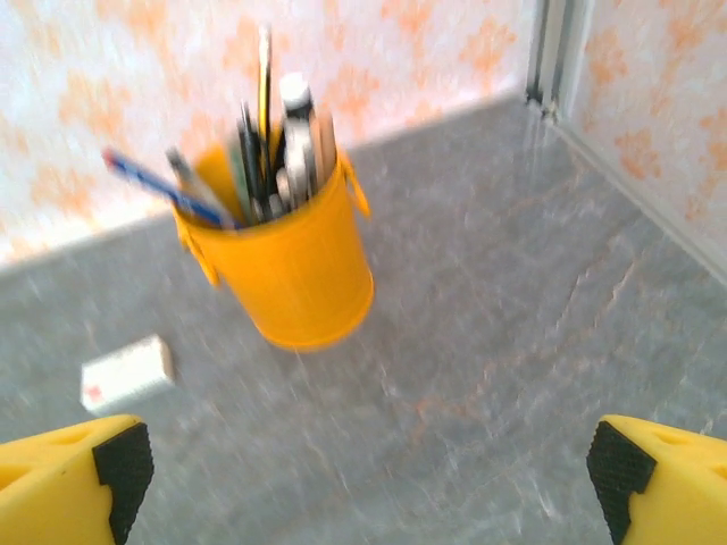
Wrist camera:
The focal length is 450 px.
What's the distance between the spot at (245, 134) and the cup seen at (284, 273)?
Answer:
79 millimeters
What's the distance between the spot at (242, 487) and the spot at (481, 166)?
Answer:
303 millimeters
What's the distance between the spot at (710, 292) and the spot at (557, 221)?
Answer:
104 millimeters
What's the distance between the spot at (393, 128) and the spot at (327, 518)?
Answer:
365 millimeters
Which of the spot at (481, 166) and the spot at (245, 134) is at the greater distance from the camera?
Answer:
the spot at (481, 166)
Which is at less depth: the spot at (393, 128) or the cup seen at (284, 273)?
Answer:
the cup seen at (284, 273)
From this vantage point, how far off is the spot at (242, 487)?
Answer:
251 millimeters
